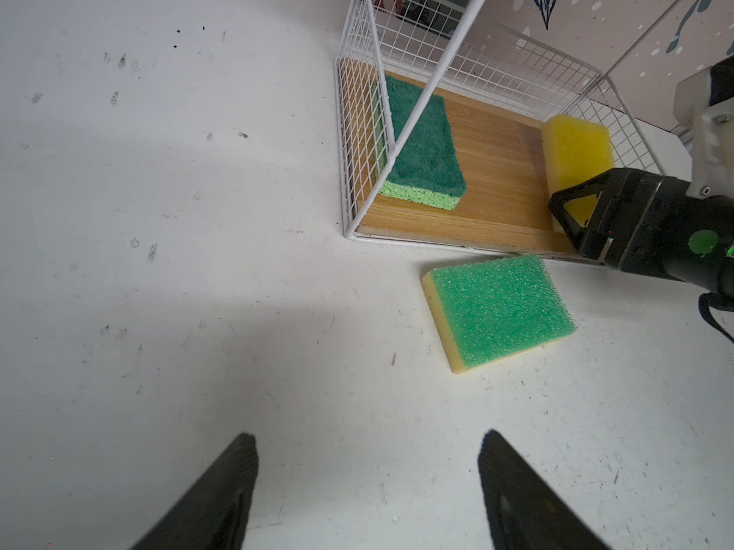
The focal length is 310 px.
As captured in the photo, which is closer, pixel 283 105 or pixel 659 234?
pixel 659 234

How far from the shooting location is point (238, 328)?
7.13 inches

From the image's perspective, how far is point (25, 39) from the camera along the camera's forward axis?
207mm

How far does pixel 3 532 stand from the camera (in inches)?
4.77

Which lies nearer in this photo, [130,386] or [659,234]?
[130,386]

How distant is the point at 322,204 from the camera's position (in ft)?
0.784

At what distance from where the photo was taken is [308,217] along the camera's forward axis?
229mm

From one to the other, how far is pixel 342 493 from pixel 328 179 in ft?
0.660

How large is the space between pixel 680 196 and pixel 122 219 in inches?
14.31

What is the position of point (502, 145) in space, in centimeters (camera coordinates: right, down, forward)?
(15.0, -13.5, 34.1)

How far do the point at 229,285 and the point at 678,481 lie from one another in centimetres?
36.9

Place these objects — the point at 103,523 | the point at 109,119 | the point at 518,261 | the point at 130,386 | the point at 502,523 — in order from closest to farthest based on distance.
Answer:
1. the point at 502,523
2. the point at 103,523
3. the point at 130,386
4. the point at 109,119
5. the point at 518,261

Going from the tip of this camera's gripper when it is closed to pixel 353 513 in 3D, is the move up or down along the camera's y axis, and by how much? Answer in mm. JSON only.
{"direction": "down", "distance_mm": 68}

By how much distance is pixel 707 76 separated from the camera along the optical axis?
0.693 ft

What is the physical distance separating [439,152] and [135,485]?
0.277 metres

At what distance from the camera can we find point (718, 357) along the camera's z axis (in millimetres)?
344

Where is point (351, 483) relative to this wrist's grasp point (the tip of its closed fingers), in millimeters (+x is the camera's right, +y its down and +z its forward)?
(-7, 56, 74)

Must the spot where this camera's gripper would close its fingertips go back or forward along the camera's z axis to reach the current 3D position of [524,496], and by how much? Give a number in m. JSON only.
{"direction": "back", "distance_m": 0.025}

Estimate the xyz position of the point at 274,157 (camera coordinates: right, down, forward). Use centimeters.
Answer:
(-7.3, -8.6, 24.0)

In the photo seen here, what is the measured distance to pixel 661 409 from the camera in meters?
0.278

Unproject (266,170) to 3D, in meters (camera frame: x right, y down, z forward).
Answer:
(-0.076, -0.074, 0.233)

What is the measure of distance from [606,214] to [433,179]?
0.132 m

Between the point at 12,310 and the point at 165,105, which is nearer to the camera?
the point at 12,310

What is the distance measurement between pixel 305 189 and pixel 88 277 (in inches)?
5.51

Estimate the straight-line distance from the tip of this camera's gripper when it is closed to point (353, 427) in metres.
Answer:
0.093

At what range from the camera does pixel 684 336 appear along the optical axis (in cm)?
33.8

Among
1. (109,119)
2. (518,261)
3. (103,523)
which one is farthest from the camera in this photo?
(518,261)
